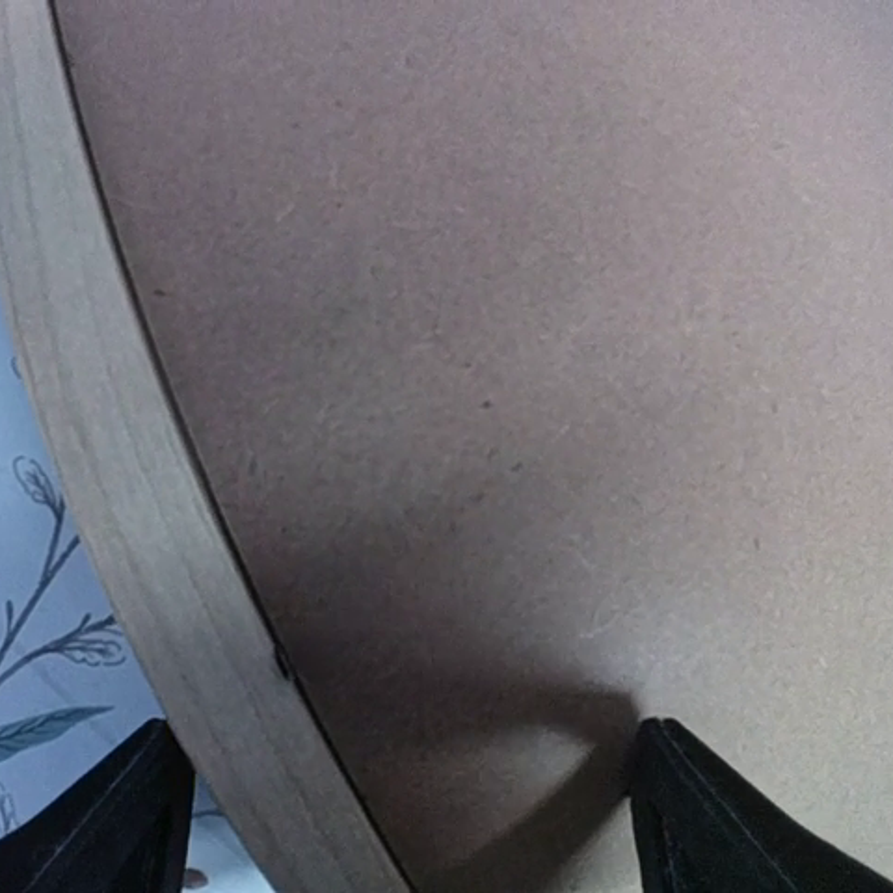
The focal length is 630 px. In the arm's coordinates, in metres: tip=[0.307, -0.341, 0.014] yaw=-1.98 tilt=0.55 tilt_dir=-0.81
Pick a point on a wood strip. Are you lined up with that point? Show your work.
Wood strip: pixel (164, 562)
Spot straight below the gripper: (411, 758)
Offset right in the picture ≈ -0.035 m
Offset up in the picture ≈ 0.035 m
Picture right, in the arm's axes = (cos(yaw), sin(yaw)) = (cos(-1.98), sin(-1.98)) = (-0.398, -0.917)
Picture up, in the arm's axes = (-sin(yaw), cos(yaw)) = (0.917, -0.398)
Move = offset right * picture right + offset up * picture up = -0.035 * (-0.398, -0.917) + 0.035 * (0.917, -0.398) = (0.046, 0.018) m
Goal = tip + move = (0.307, -0.341) + (0.046, 0.018) = (0.353, -0.323) m
Length of the move = sqrt(0.046^2 + 0.018^2) = 0.049 m
Lined up (within 0.02 m)? 0.049 >= 0.02, so no
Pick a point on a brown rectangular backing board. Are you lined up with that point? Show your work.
Brown rectangular backing board: pixel (583, 320)
Spot straight below the gripper: (411, 758)
Offset right in the picture ≈ 0.025 m
Offset up in the picture ≈ 0.070 m
Picture right, in the arm's axes = (cos(yaw), sin(yaw)) = (cos(-1.98), sin(-1.98)) = (-0.398, -0.917)
Picture up, in the arm's axes = (-sin(yaw), cos(yaw)) = (0.917, -0.398)
Move = offset right * picture right + offset up * picture up = 0.025 * (-0.398, -0.917) + 0.070 * (0.917, -0.398) = (0.054, -0.051) m
Goal = tip + move = (0.307, -0.341) + (0.054, -0.051) = (0.361, -0.392) m
Length of the move = sqrt(0.054^2 + (-0.051)^2) = 0.074 m
Lined up (within 0.02 m)? 0.074 >= 0.02, so no
